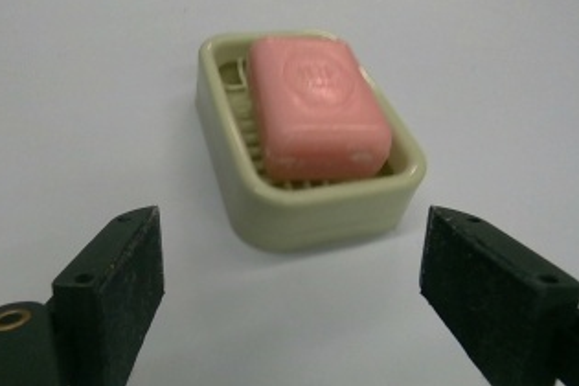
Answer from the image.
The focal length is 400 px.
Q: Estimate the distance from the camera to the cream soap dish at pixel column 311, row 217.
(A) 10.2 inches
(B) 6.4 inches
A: B
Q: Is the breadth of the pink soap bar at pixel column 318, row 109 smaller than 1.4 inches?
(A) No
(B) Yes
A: A
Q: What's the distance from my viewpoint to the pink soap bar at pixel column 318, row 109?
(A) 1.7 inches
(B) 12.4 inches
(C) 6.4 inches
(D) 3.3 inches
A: C
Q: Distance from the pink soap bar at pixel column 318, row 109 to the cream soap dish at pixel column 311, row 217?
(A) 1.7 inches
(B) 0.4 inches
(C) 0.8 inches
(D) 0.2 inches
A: A
